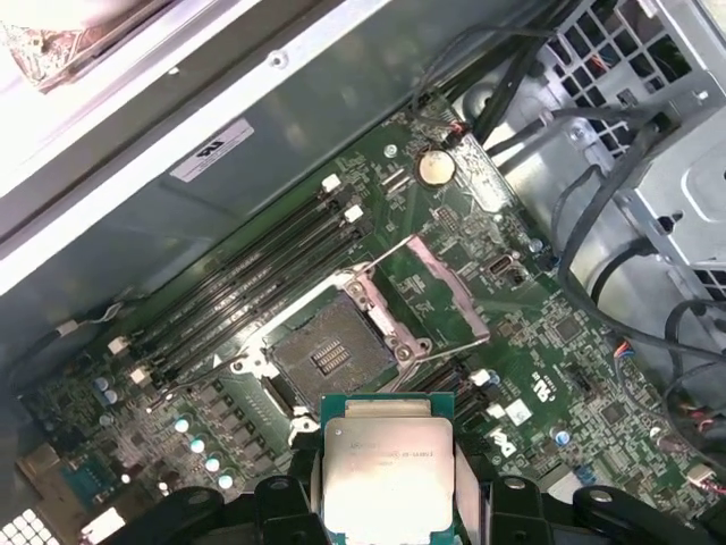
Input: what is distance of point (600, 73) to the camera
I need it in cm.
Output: About 23.6 centimeters
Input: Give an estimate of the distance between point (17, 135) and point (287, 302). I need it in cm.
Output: About 20.0 centimeters
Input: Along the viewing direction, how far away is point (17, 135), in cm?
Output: About 27.7 centimeters
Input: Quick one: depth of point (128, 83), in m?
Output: About 0.278 meters
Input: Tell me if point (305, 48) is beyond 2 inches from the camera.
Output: Yes
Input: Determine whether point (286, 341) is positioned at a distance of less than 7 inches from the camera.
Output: No
